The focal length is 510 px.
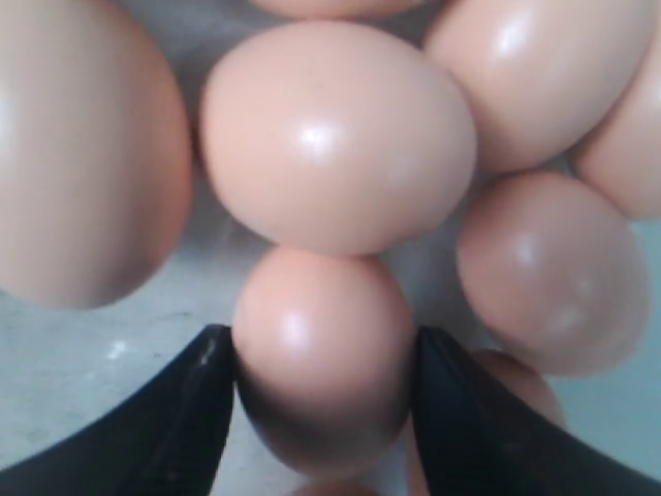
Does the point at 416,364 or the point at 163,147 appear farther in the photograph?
the point at 416,364

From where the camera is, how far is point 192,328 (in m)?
0.14

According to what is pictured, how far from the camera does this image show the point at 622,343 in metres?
0.11

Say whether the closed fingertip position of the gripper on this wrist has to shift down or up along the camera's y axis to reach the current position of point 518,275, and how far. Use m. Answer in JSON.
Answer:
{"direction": "up", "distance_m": 0.022}

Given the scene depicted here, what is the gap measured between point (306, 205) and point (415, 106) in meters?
0.02

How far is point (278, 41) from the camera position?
0.291 feet

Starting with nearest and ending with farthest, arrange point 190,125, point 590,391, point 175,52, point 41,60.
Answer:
point 41,60 < point 190,125 < point 175,52 < point 590,391

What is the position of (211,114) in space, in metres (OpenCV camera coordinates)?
(-0.021, -0.020, 0.091)

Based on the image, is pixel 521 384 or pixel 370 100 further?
pixel 521 384

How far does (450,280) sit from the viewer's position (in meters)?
0.15

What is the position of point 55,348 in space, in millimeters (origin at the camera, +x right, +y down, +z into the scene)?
(-68, 31, 128)

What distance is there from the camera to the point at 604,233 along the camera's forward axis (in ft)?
0.35

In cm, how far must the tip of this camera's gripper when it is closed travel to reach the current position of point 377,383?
2.1

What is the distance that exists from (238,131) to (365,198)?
24mm

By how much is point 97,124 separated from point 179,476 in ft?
0.18

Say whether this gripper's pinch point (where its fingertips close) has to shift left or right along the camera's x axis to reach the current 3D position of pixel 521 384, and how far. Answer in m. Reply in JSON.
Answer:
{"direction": "right", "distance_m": 0.044}

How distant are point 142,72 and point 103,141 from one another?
0.01 metres

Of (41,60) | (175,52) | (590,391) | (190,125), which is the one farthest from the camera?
(590,391)

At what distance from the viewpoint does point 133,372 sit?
0.440ft

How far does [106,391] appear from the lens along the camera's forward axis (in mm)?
134

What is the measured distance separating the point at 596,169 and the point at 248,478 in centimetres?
12.3

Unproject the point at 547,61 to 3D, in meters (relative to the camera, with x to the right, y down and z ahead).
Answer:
(0.038, -0.029, 0.090)

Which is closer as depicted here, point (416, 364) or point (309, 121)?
point (309, 121)

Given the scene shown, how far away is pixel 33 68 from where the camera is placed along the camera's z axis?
74 millimetres

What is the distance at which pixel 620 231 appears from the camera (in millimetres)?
109

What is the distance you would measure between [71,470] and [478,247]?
3.40 inches

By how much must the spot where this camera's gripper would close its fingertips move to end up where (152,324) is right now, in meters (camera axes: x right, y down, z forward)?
(-0.045, -0.006, 0.012)
